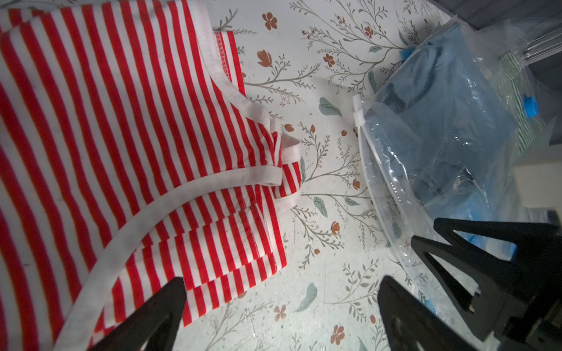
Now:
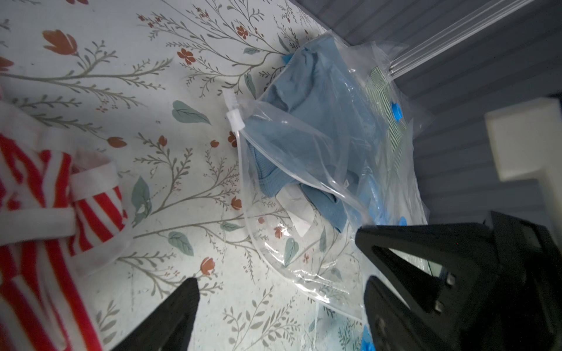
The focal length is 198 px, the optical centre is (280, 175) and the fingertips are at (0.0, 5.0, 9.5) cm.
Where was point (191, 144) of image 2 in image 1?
[329, 132]
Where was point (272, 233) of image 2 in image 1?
[381, 214]
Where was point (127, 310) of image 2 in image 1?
[292, 242]
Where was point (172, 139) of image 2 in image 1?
[318, 127]
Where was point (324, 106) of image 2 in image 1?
[442, 102]
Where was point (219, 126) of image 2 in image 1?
[347, 118]
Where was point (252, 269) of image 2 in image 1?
[364, 240]
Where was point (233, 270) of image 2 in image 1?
[351, 236]
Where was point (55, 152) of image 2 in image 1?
[279, 134]
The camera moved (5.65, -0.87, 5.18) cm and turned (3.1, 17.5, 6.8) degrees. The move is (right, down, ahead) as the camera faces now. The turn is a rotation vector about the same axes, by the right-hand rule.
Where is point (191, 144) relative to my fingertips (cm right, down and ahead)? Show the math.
In image 1: (329, 132)
Lens distortion: small
With the camera's turn undone = (329, 132) rotated by (-3.1, -17.5, -6.8) degrees = (263, 142)
Parallax in x = 263 - 191 = 72 px
Pixels from centre = 263 - 280 = -17 px
Depth = (focal length · move right - pixels from centre · move ahead) / parallax = (198 · 5.65 - (-17) · 5.18) / 72 = (1118.7 - (-88.06)) / 72 = 1206.76 / 72 = 16.8 cm
Right of the camera = (x - centre x) · depth / focal length = (191 - 280) · 16.8 / 198 = -7.6 cm
Down from the camera = (y - centre y) · depth / focal length = (144 - 175) · 16.8 / 198 = -2.6 cm
From the fingertips = (right, down, depth) - fingertips = (-7.6, -2.6, 16.8) - (0.0, 5.0, 9.5) = (-7.6, -7.6, 7.3) cm
Between the fingers? no
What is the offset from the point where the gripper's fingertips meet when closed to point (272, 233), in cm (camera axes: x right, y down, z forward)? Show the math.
In image 1: (381, 214)
Lens distortion: small
With the camera's turn undone = (381, 214) rotated by (-3.1, -17.5, -6.8) degrees = (318, 213)
Parallax in x = 318 - 272 = 46 px
Pixels from centre = 318 - 280 = 38 px
Depth = (focal length · move right - pixels from centre · move ahead) / parallax = (198 · 5.65 - 38 · 5.18) / 46 = (1118.7 - 196.84) / 46 = 921.86 / 46 = 20.0 cm
Right of the camera ≈ -0.9 cm
Down from the camera ≈ 5.6 cm
From the fingertips = (right, down, depth) - fingertips = (-0.9, 5.6, 20.0) - (0.0, 5.0, 9.5) = (-0.9, 0.6, 10.5) cm
Between the fingers? no
